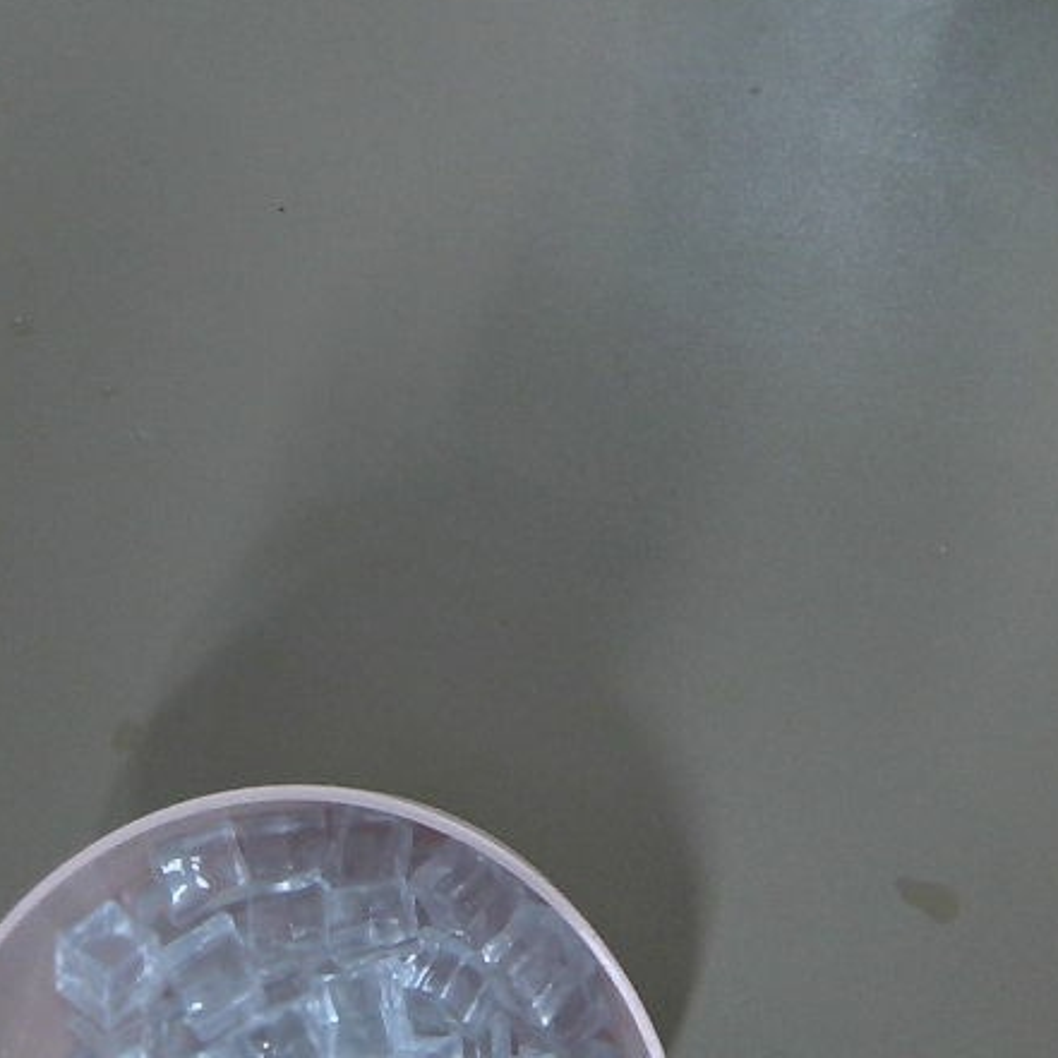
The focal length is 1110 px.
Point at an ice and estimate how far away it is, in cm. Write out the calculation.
Pixel: (106, 956)
Opposite edges: (71, 929), (144, 1002)
Size in the image = sqrt((144 - 71)**2 + (1002 - 929)**2) = 103 px
Actual size ~ 3.0 cm
Depth = focal length * actual size / size in the image = 1110 * 3.0 / 103 = 32.3 cm
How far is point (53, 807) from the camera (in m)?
0.380
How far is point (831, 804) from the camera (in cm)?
37.4
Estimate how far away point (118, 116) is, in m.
0.404
